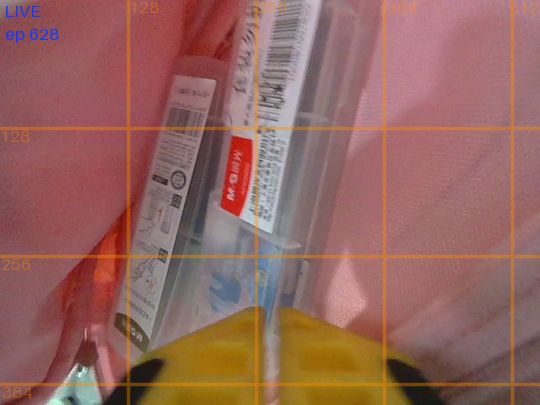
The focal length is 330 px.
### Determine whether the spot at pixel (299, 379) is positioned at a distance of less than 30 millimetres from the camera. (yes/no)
no

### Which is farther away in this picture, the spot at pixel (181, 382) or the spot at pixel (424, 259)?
spot at pixel (424, 259)

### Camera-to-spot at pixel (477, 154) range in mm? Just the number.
80

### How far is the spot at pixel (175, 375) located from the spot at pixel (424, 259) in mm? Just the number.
66

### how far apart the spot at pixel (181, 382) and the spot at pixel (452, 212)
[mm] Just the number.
74

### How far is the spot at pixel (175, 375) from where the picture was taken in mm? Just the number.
66

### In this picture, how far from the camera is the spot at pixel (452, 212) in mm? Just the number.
83

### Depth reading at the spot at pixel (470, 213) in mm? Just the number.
80

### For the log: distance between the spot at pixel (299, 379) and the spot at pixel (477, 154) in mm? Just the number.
66

